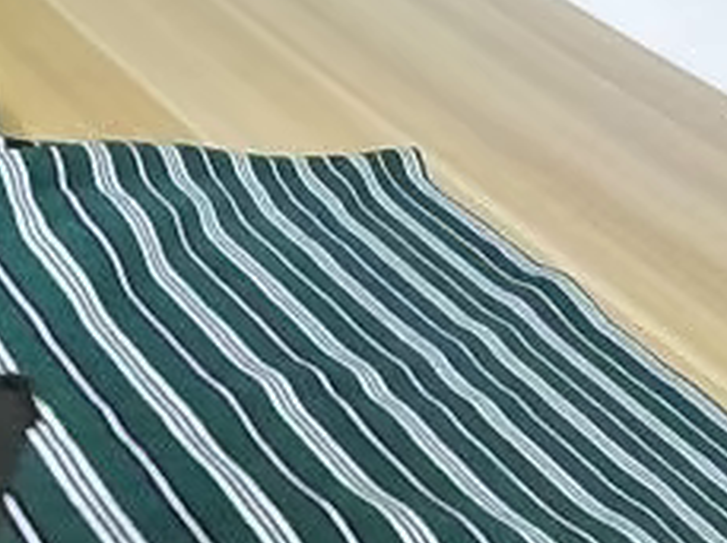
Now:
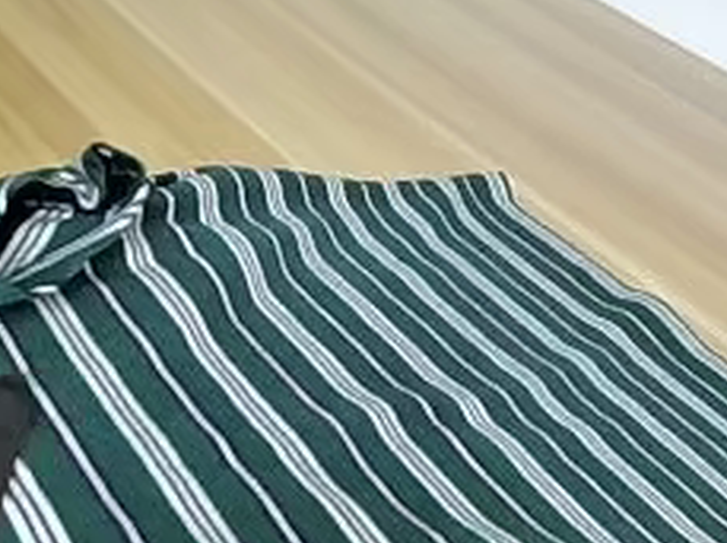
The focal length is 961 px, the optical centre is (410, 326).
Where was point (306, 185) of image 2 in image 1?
[210, 160]
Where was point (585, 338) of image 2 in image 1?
[491, 312]
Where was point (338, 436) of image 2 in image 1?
[229, 407]
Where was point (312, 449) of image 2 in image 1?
[202, 419]
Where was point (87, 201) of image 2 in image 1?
moved
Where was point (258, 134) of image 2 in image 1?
[167, 108]
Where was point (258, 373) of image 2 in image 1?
[152, 344]
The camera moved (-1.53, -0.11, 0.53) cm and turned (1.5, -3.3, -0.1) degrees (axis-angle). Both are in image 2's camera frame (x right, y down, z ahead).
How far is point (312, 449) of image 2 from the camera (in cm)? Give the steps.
In image 1: (202, 419)
Lens distortion: small
Without the rotation = (202, 419) rotated by (-1.5, 3.3, 0.1) degrees = (259, 443)
Disparity in x = 259 - 312 = -53 px
Pixels from centre = 259 - 410 = -151 px
Depth = (focal length * move right - pixels from centre * move ahead) / disparity = (961 * (-1.53) - (-151) * 0.53) / (-53) = (-1470.33 - (-80.03)) / (-53) = -1390.3 / (-53) = 26.2 cm
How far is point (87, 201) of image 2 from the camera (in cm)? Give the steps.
In image 1: it moved, so can't triangulate
Depth: about 31.3 cm
